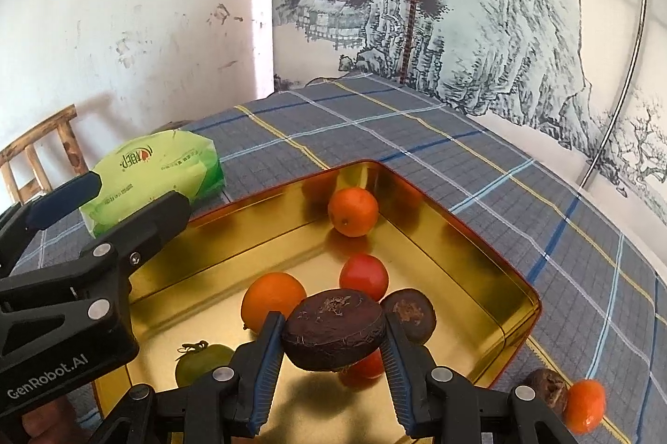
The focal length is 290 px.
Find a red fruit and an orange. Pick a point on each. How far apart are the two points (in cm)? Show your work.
Red fruit: pixel (364, 274), depth ≈ 17.7 cm
Orange: pixel (354, 208), depth ≈ 20.9 cm
Offset across the image ≈ 4.5 cm
Depth offset = 20.9 − 17.7 = 3.2 cm
Straight-line distance = √(offset across the image² + depth offset²) = √(4.5² + 3.2²) = 5.5 cm
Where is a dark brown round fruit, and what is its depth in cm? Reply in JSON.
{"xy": [333, 328], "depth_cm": 10.0}
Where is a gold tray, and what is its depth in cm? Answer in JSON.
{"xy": [335, 443], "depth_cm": 13.2}
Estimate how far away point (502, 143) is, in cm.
41.5
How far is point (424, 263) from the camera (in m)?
0.220
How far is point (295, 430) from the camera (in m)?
0.136
